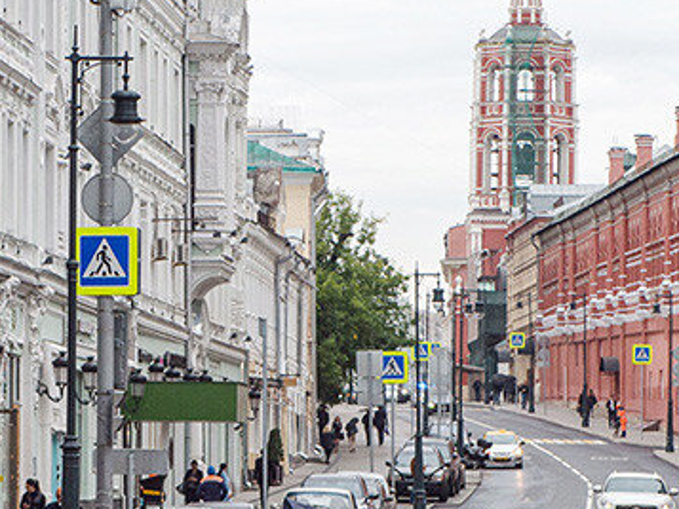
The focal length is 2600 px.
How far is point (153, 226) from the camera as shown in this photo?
6702cm

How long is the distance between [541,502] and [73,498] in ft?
159

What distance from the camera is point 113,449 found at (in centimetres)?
3300

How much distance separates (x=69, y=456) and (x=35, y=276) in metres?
22.2

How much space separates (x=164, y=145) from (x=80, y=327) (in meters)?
9.59

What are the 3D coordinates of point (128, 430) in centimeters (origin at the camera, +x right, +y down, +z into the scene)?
(-528, 440, 6477)

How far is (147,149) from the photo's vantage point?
65.3m

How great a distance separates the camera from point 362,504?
182 feet

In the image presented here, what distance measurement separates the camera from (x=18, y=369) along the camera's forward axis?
51.5 m

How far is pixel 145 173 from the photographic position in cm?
6543

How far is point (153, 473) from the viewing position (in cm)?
3428

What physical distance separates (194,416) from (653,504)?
2697cm

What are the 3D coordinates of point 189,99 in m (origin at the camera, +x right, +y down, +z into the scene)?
(-4.24, -4.37, 73.36)

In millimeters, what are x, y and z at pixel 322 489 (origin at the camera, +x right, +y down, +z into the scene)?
(-364, 4997, 55114)

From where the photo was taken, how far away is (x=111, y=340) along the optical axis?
32.4m

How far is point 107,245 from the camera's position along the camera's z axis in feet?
105
